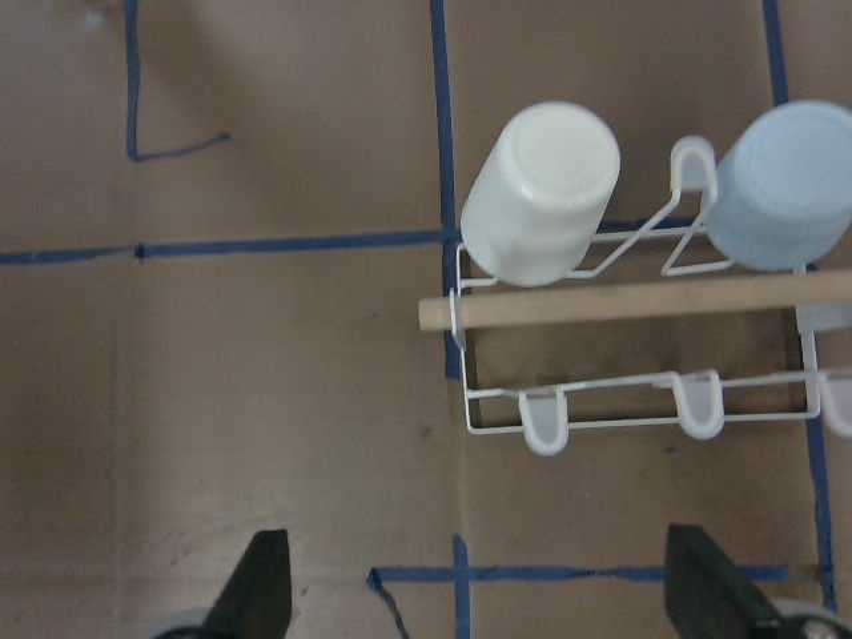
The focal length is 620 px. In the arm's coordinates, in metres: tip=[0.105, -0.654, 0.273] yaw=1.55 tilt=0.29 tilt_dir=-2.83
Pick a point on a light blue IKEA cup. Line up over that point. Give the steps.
Light blue IKEA cup: at (782, 212)
Going straight down, the gripper lands at: (487, 466)
Offset right in the picture ≈ 0.138 m
Offset up in the picture ≈ 0.120 m
Picture right, in the arm's axes = (cos(yaw), sin(yaw)) = (cos(1.55), sin(1.55)) = (0.021, 1.000)
Picture up, in the arm's axes = (-sin(yaw), cos(yaw)) = (-1.000, 0.021)
Move = offset right · picture right + offset up · picture up = 0.138 · (0.021, 1.000) + 0.120 · (-1.000, 0.021) = (-0.117, 0.141) m
Goal = tip + move = (0.105, -0.654) + (-0.117, 0.141) = (-0.012, -0.513) m
Length of the move = √((-0.117)² + 0.141²) = 0.183 m
Lined up before moving (within 0.02 m)? 0.183 ≥ 0.02, so no
